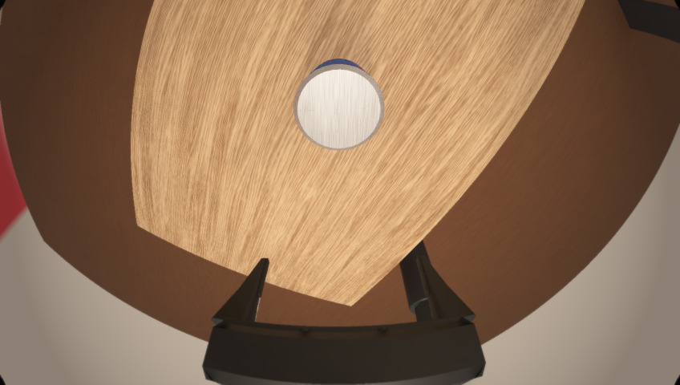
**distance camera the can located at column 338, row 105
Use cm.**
Depth: 17.9 centimetres.

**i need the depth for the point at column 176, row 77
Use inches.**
9.8 inches, roughly.

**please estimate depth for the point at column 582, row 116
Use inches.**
Maybe 40.7 inches.

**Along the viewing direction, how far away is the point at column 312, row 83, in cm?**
Roughly 16.9 centimetres.

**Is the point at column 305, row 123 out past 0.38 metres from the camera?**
no

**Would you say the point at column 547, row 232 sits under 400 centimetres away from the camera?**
yes

